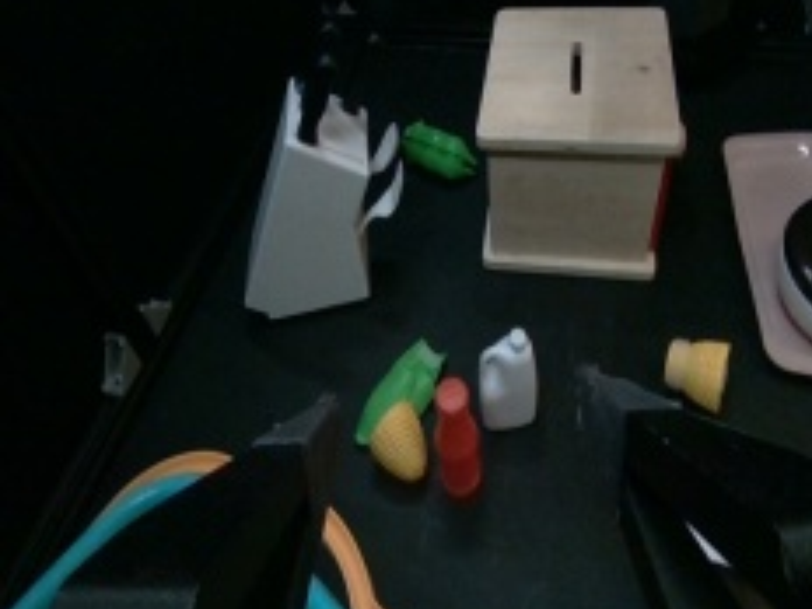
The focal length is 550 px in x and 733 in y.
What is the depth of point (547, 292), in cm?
42.8
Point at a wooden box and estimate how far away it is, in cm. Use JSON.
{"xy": [579, 131], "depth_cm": 37.4}
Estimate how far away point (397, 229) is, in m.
0.47
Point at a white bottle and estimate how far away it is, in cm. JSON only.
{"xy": [509, 379], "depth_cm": 33.7}
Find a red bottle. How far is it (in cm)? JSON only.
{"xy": [456, 439], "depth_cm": 31.1}
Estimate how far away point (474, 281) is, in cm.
43.8
